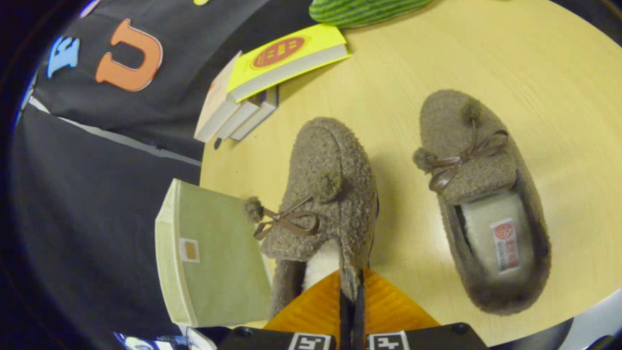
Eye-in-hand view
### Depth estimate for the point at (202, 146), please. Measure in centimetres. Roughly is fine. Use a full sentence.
In this image, the depth of the point at (202, 146) is roughly 109 cm.

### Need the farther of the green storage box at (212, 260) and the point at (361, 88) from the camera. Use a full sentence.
For the green storage box at (212, 260) versus the point at (361, 88), the deeper object is the point at (361, 88).

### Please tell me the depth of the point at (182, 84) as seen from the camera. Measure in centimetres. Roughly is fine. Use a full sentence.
The range from the camera to the point at (182, 84) is 74 cm.

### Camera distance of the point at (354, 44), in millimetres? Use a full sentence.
The camera is separated from the point at (354, 44) by 423 mm.

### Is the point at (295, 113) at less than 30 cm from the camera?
No

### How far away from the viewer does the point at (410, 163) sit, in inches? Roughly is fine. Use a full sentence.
The point at (410, 163) appears at a camera distance of 10 in.

